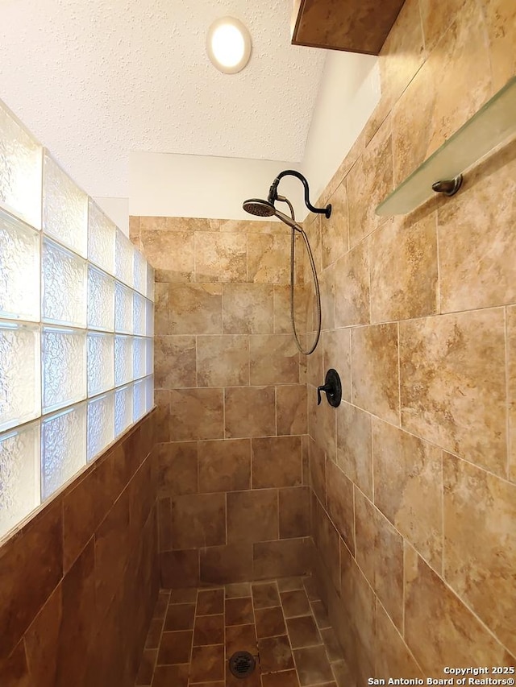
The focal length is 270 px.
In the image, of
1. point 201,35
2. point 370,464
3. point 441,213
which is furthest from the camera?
point 201,35

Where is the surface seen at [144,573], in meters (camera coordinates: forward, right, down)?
(1.22, -0.51, 1.03)

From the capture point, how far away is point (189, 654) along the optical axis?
45.9 inches

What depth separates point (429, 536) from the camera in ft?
2.14

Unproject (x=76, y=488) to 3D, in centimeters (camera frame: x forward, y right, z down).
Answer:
(70, -46, 37)

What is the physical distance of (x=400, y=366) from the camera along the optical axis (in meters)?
0.76

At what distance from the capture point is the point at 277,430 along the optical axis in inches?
62.4

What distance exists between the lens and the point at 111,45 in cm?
114

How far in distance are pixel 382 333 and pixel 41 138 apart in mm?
1991

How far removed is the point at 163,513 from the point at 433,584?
1322 mm

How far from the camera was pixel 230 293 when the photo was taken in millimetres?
1553

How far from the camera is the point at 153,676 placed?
3.56 feet

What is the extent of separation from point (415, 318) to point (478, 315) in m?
0.18

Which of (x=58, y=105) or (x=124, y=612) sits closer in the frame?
(x=124, y=612)

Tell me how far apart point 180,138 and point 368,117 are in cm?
105

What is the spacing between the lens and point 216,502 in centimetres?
153

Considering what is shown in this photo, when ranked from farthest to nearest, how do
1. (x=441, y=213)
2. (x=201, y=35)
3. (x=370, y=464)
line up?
(x=201, y=35), (x=370, y=464), (x=441, y=213)

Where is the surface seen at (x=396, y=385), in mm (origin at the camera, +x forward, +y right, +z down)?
(783, 397, 120)

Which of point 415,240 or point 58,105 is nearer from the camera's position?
point 415,240

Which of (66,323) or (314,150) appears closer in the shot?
(66,323)

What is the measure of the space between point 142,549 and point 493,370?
1.45 metres

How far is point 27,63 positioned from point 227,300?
1.32 m

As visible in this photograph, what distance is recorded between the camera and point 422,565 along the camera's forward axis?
675 millimetres
